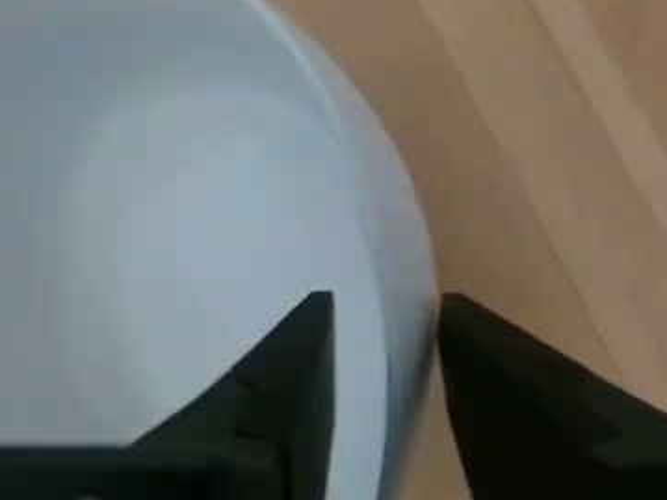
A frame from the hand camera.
> hmm, the white bowl near x=129, y=177... left of my hand or right? Answer in a sentence.
In the photo, the white bowl near x=129, y=177 is found to the left of the gripper.
> The white bowl near x=129, y=177 — how far ahead of the fingertips along the approach axis? Answer in a sentence.
The approach-axis offset between the TCP and the white bowl near x=129, y=177 is 0.071 m.
